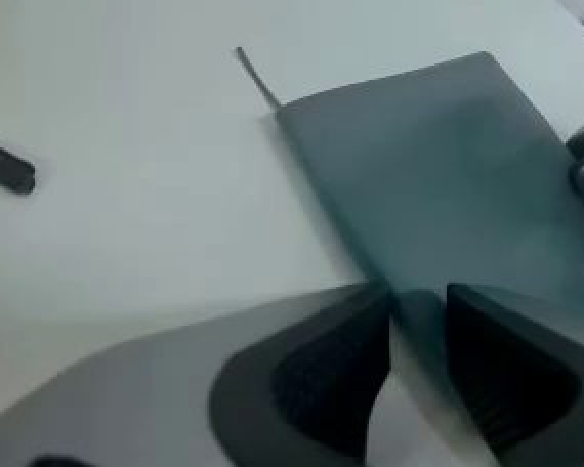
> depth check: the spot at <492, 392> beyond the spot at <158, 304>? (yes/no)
no
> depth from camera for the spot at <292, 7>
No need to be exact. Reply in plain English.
18 centimeters.
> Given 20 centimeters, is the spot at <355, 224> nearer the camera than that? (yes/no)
yes
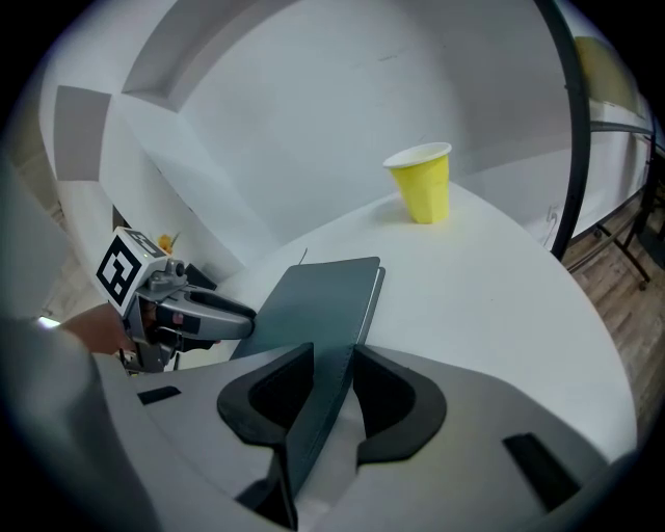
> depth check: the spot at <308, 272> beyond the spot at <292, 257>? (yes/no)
no
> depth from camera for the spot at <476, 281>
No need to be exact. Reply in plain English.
10 centimeters.
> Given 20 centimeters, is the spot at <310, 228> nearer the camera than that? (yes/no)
no
